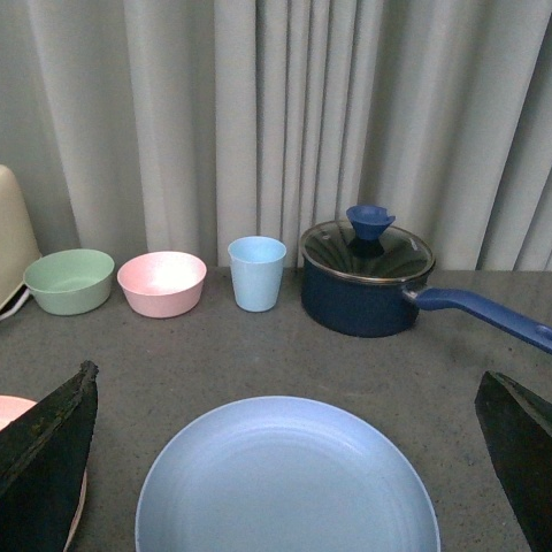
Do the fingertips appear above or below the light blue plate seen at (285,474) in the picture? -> Above
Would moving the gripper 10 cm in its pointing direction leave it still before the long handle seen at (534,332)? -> Yes
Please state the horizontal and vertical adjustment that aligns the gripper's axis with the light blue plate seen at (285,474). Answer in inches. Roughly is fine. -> Right by 1 in and down by 11 in
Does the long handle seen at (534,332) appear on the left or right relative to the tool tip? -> Right
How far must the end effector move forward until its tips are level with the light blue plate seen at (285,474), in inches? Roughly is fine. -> 7 in
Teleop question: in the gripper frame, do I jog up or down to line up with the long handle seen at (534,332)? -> Down
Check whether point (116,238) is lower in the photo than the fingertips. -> No
